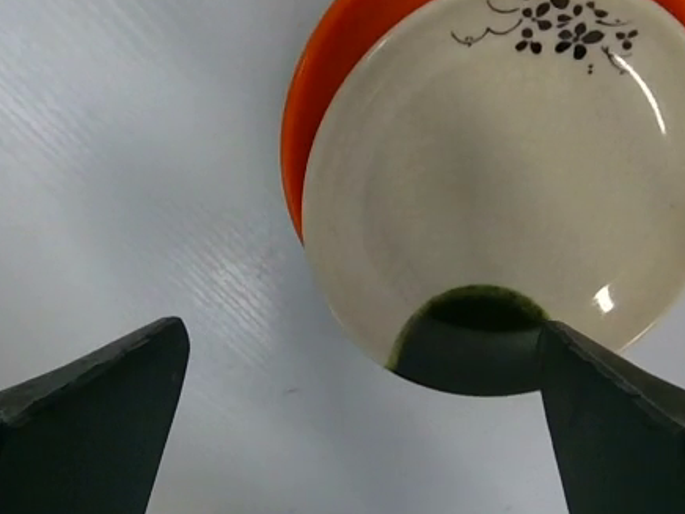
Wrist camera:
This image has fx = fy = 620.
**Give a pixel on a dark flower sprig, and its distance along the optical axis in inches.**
(580,43), 8 inches

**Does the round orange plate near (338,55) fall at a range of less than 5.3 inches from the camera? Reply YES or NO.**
NO

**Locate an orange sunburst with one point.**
This photo doesn't show any orange sunburst.

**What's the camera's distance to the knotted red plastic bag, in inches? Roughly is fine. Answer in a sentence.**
This photo doesn't show any knotted red plastic bag.

